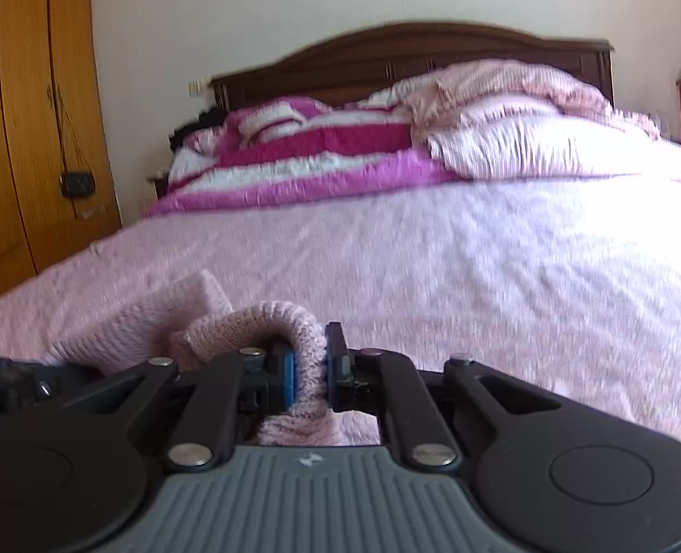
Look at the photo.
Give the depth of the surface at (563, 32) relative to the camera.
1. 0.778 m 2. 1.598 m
2.
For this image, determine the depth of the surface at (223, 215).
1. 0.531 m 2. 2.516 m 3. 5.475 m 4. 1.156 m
4.
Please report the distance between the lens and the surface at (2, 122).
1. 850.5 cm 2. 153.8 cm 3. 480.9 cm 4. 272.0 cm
2.
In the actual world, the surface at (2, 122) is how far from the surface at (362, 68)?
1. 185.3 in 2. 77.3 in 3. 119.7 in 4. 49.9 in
2.
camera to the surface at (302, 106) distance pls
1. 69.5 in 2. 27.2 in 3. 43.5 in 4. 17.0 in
1.
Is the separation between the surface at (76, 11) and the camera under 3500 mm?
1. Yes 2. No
1.
